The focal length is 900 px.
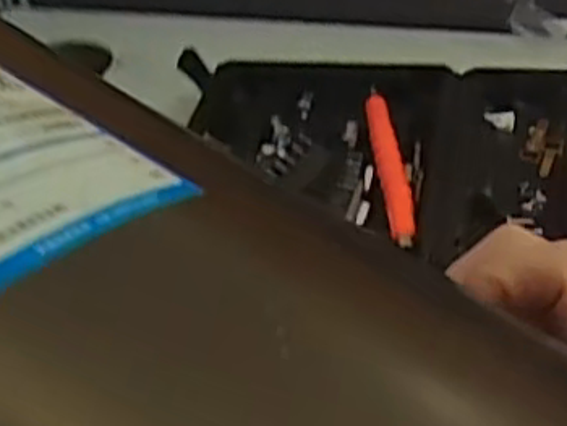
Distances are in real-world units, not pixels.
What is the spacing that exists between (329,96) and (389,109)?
50mm

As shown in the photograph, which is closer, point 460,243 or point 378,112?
point 460,243

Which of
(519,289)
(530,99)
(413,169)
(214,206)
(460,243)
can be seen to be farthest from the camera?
(530,99)

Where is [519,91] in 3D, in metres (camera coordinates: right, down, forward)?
(0.161, -0.084, 0.608)

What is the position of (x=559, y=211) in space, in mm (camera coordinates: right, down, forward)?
(161, -2, 511)

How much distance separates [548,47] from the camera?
0.691 m

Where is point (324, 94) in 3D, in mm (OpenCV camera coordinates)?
(29, -81, 627)

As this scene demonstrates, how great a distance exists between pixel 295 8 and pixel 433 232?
0.403 meters

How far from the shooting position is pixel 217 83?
0.642 metres

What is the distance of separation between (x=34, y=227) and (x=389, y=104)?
0.494 m

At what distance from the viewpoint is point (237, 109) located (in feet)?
2.073

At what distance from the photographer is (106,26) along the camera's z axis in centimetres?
77.4

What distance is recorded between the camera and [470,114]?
596 millimetres

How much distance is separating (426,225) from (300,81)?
0.177 m

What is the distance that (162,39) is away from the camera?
0.757 m

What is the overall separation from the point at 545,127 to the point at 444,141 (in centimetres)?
7.1

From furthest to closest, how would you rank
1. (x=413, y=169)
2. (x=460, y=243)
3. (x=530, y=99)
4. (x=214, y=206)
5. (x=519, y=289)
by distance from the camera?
(x=530, y=99) > (x=413, y=169) > (x=460, y=243) > (x=519, y=289) > (x=214, y=206)

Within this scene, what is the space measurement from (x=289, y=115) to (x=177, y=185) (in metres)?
0.491

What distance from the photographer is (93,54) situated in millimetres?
756

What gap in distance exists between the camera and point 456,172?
547 millimetres

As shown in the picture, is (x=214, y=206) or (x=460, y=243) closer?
(x=214, y=206)

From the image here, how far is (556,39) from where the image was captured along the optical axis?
26.89 inches

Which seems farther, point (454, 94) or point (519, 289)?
point (454, 94)
